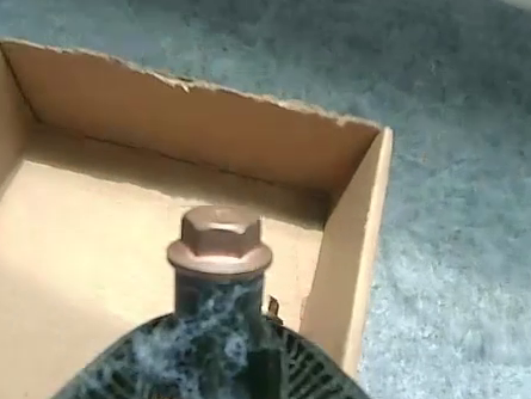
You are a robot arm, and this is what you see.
Which is closer to the camera if you compare the copper bolt at column 220, row 243 and the brown cardboard box?
The copper bolt
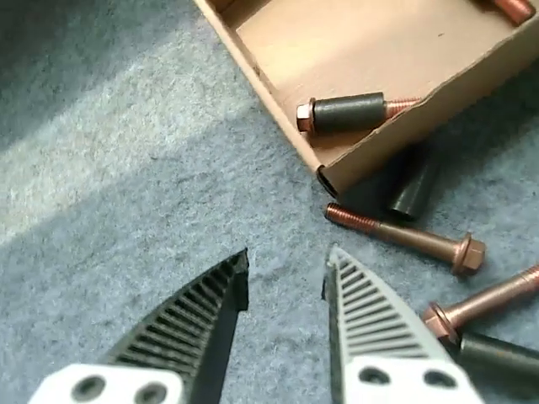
Which is closer to the camera if you compare the longer copper threaded bolt at column 465, row 254 and the cardboard box?
The longer copper threaded bolt
